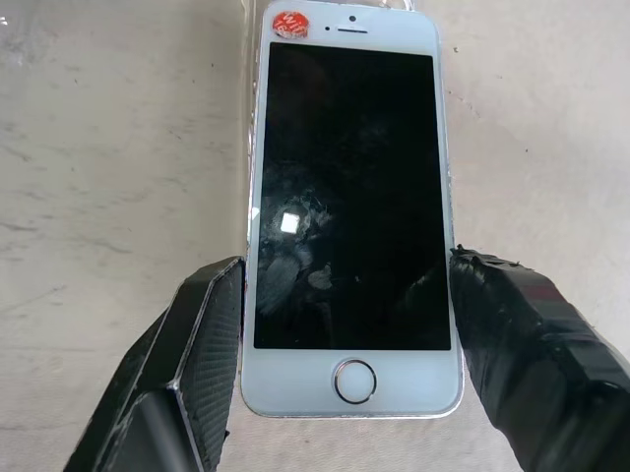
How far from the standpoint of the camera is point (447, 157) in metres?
0.112

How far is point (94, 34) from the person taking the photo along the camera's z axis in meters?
0.116

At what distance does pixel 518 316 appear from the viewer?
6.9 centimetres

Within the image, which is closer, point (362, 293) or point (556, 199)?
point (362, 293)

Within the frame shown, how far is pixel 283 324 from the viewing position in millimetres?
96

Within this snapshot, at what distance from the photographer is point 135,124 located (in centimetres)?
11.3

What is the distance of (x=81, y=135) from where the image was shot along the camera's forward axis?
0.109 metres

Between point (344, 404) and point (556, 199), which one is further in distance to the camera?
point (556, 199)

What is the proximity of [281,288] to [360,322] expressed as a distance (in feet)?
0.071

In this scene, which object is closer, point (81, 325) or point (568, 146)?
point (81, 325)

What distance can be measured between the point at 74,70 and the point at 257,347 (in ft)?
0.315

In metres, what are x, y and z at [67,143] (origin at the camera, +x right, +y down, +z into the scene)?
(-0.068, -0.026, 0.108)

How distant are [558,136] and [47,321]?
182 millimetres

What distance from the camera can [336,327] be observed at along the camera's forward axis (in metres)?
0.096

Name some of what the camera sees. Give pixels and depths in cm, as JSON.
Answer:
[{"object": "small red sticker", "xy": [289, 25], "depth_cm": 11.4}]

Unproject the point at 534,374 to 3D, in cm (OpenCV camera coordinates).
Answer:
(3.7, 2.3, 6.4)

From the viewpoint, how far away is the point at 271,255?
0.330 feet

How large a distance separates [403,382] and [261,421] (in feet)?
0.129
